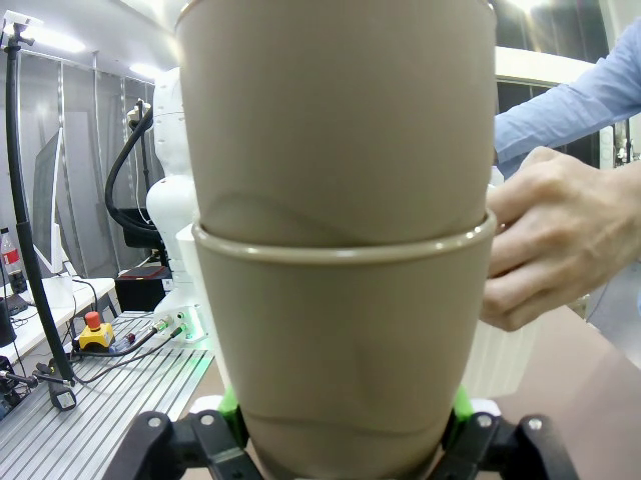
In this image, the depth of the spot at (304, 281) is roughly 6.6 cm.
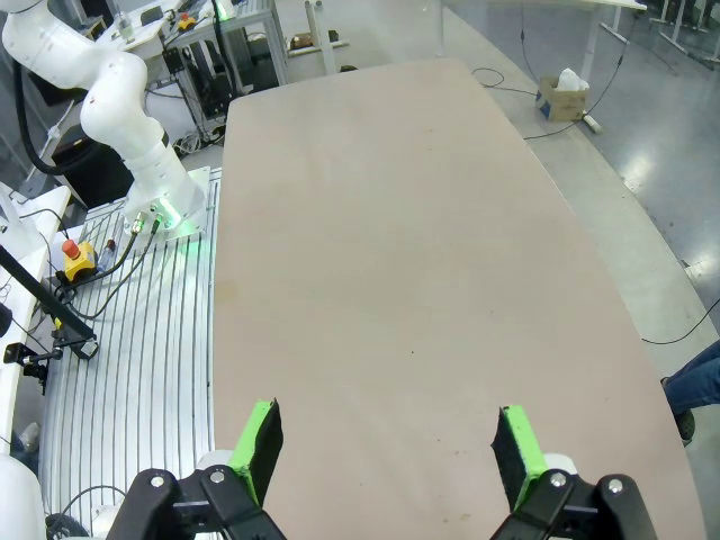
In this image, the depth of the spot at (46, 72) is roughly 51.0 cm.
